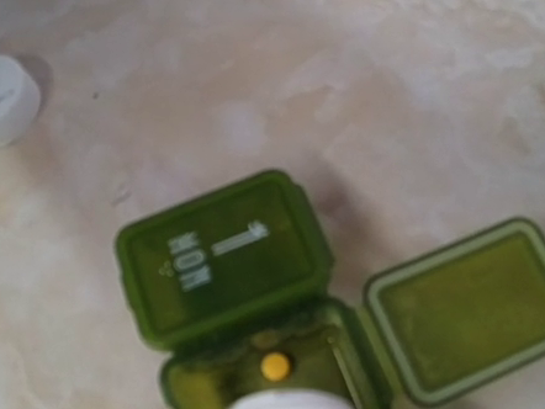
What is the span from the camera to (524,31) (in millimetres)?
177

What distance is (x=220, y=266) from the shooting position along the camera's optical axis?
0.12 metres

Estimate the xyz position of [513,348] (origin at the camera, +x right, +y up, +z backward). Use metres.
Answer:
(0.047, -0.028, -0.115)

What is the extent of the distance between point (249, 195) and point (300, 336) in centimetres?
3.1

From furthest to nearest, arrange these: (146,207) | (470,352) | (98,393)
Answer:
(146,207) → (98,393) → (470,352)

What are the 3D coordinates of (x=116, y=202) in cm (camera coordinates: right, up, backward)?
(-4.1, 0.1, -16.3)

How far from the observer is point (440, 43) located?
177 millimetres

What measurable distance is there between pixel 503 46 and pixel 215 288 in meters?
0.11

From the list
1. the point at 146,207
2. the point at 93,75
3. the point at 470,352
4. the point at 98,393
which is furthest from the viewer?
the point at 93,75

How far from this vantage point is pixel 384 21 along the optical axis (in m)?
0.18

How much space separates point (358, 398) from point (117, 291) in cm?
6.5

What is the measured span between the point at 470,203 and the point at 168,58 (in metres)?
0.10

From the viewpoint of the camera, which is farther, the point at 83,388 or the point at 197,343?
the point at 83,388

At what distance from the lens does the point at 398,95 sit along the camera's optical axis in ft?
0.56

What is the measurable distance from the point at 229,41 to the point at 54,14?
6.2 cm

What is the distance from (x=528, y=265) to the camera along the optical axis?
122 millimetres

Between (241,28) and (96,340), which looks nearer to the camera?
(96,340)

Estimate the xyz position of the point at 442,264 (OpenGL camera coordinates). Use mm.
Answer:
(34, -12, -124)

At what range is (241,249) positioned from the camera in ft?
0.41

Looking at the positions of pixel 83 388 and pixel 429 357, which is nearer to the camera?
pixel 429 357

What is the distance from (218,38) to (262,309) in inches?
3.82

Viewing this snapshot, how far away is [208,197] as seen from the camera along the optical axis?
13.1cm

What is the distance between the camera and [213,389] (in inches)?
4.64
